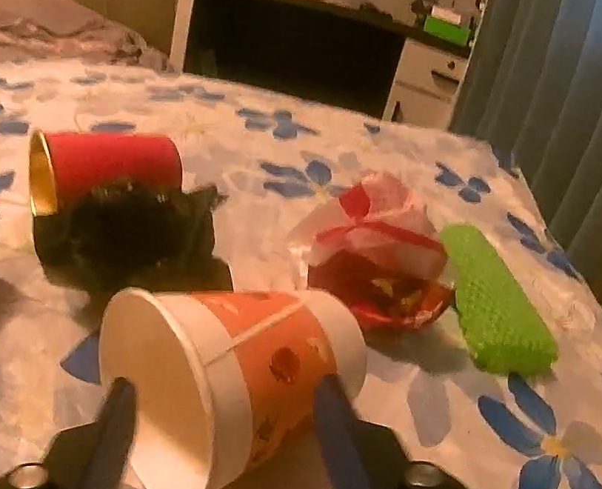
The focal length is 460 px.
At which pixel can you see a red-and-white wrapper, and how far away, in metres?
(375, 254), 0.235 metres

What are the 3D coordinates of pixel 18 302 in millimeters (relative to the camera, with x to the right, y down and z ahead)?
(-139, 27, 195)

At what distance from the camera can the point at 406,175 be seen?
0.50m

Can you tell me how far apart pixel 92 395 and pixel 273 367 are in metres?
0.09

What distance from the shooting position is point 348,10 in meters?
1.32

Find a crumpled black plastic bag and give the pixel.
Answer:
[130,232]

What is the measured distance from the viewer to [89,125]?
1.342 ft

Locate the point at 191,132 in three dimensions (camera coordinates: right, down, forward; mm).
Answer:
(-109, -115, 449)

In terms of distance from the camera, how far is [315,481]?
6.47 inches

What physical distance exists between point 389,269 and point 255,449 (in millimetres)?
133

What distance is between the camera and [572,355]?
29.6 centimetres

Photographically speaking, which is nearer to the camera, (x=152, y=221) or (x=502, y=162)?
(x=152, y=221)

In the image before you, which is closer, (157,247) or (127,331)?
(127,331)

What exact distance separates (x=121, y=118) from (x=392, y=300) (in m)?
0.35

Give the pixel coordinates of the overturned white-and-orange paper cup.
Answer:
(234, 387)

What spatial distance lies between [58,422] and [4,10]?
5.756ft

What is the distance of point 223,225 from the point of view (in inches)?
12.12

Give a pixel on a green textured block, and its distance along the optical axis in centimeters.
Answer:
(497,304), 27.7 centimeters

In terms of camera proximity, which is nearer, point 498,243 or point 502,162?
point 498,243

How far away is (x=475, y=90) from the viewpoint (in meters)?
1.22

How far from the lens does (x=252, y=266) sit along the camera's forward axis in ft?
0.91

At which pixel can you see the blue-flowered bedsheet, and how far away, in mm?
[4,438], 135 mm
